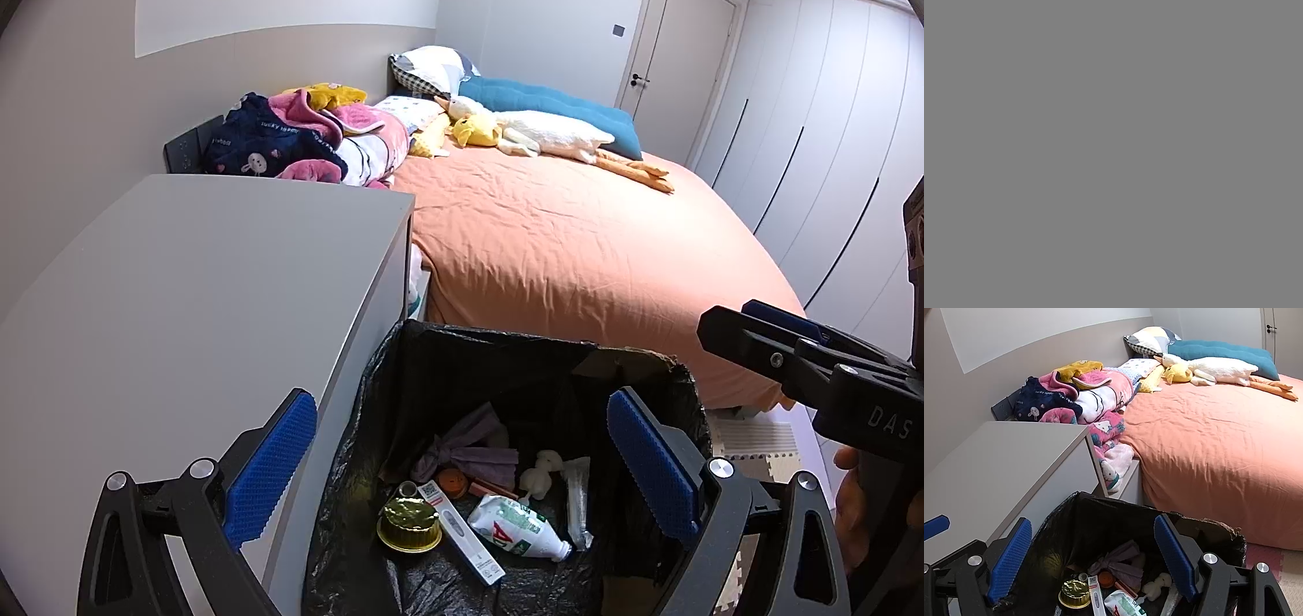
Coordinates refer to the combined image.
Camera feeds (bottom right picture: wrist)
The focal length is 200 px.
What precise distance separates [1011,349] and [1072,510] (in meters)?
0.75

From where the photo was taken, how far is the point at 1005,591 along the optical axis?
67 millimetres

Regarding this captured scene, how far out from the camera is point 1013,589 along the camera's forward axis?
0.29 m

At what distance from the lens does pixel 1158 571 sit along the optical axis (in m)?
0.43

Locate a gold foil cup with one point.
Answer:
(1074,593)

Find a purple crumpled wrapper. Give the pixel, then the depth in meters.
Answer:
[1118, 562], 0.456 meters

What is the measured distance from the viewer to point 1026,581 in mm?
323

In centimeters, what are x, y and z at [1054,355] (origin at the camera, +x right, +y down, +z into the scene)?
(-30.2, -57.5, 92.9)

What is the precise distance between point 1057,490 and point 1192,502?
611 millimetres

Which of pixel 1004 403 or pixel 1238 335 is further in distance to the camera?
pixel 1238 335

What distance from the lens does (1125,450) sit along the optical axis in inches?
32.12

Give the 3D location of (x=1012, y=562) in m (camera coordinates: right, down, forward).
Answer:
(-0.050, 0.051, 0.083)

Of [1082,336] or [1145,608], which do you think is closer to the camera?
[1145,608]

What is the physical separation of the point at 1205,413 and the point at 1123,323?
4.056ft

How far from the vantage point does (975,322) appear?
493mm

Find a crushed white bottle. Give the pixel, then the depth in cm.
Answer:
(1129, 614), 34.2 cm

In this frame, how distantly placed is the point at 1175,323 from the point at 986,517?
114.41 inches

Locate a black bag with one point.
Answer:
(1066, 518)

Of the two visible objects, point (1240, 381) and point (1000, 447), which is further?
point (1240, 381)

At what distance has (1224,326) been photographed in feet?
6.09

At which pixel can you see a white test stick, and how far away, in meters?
(1100,609), 0.374 meters

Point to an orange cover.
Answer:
(1238,450)

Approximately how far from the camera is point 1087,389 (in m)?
0.88
